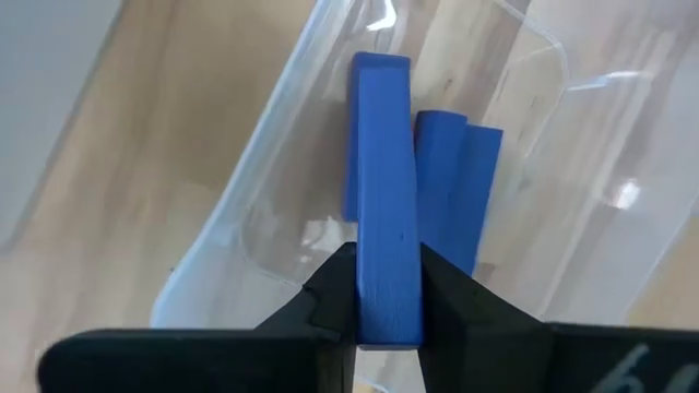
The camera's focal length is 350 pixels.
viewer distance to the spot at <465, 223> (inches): 6.8
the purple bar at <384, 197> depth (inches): 3.3
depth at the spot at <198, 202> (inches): 6.7
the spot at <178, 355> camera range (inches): 1.4
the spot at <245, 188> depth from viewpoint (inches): 6.8
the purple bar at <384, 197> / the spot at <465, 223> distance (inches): 4.0
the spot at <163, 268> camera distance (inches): 6.9
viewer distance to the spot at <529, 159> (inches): 7.6
